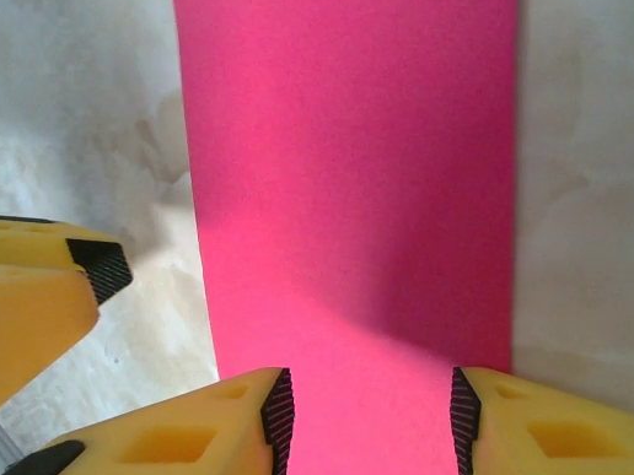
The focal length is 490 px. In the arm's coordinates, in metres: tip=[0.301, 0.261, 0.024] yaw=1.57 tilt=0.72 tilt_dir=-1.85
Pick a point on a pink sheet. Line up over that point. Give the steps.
Pink sheet: at (347, 36)
Spot straight below the gripper: (412, 361)
Gap right in the picture ≈ -0.016 m
Gap up in the picture ≈ 0.066 m
Picture right, in the arm's axes = (cos(yaw), sin(yaw)) = (cos(1.57), sin(1.57)) = (0.001, 1.000)
Picture up, in the arm's axes = (-sin(yaw), cos(yaw)) = (-1.000, 0.001)
Move = gap right · picture right + gap up · picture up = -0.016 · (0.001, 1.000) + 0.066 · (-1.000, 0.001) = (-0.066, -0.016) m
New position = tip + move = (0.301, 0.261) + (-0.066, -0.016) = (0.235, 0.245) m
Length of the move = √((-0.066)² + (-0.016)²) = 0.068 m
Lined up already (within 0.02 m)? 0.068 ≥ 0.02, so no
